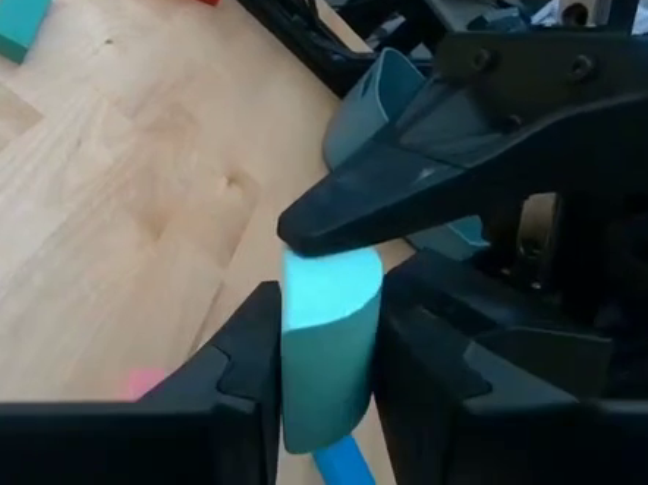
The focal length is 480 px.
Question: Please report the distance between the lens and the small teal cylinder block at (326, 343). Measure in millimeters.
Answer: The depth is 77 millimeters.

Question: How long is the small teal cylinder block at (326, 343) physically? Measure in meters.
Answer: Maybe 0.035 meters.

